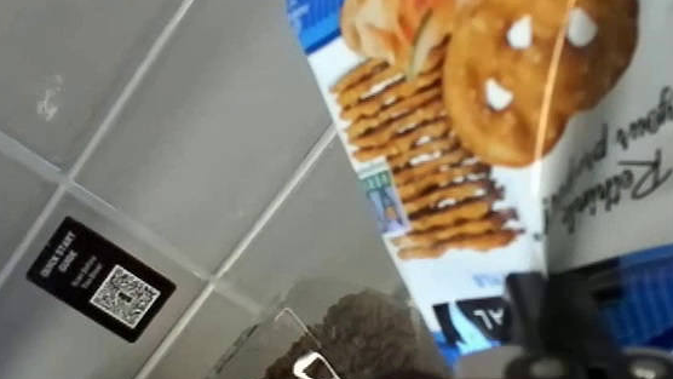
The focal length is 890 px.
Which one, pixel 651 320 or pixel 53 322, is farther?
pixel 53 322

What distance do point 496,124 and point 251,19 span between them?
1.162ft

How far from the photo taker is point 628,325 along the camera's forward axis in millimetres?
155

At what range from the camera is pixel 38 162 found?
0.513 meters

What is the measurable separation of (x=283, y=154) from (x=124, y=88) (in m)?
0.094

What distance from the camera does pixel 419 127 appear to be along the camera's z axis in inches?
6.21

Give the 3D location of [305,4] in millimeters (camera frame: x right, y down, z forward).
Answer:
(-5, -33, 164)

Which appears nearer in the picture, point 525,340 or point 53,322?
point 525,340

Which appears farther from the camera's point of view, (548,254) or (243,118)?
(243,118)

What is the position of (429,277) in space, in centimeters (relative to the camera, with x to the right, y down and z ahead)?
(1.7, 1.7, 16.5)

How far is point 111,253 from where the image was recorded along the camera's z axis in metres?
0.531

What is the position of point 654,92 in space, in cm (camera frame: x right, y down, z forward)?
(5.3, -1.6, 14.6)

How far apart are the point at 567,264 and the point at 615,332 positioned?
1.6 centimetres

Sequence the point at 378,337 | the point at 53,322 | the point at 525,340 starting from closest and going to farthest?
the point at 525,340
the point at 378,337
the point at 53,322

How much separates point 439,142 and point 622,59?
0.033 meters

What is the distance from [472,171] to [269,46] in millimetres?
351

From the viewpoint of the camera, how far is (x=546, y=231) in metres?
0.150

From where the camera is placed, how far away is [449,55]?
152mm

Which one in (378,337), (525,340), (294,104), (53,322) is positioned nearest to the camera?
(525,340)

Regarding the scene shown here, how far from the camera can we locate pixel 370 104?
0.530ft

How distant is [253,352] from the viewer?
16.18 inches

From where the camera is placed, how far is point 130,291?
54.0cm
